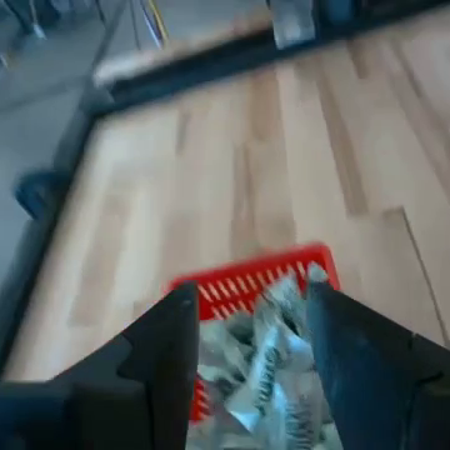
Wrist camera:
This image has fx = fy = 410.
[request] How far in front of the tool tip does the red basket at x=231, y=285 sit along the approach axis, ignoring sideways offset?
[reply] 0.158 m
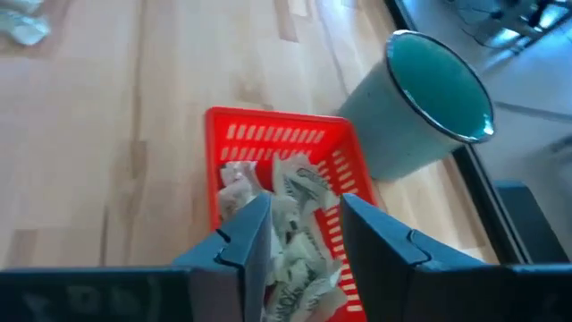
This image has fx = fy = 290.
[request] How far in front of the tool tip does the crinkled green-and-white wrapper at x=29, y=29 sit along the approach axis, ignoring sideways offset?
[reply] 0.142 m
